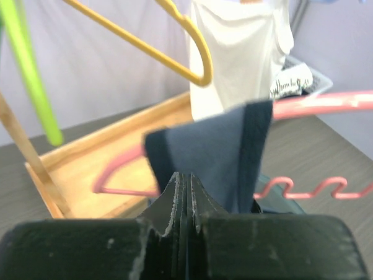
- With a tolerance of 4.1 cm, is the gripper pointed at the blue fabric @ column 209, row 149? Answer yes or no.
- Yes
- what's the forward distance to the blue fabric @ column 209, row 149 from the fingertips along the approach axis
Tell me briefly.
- 1.8 cm more.
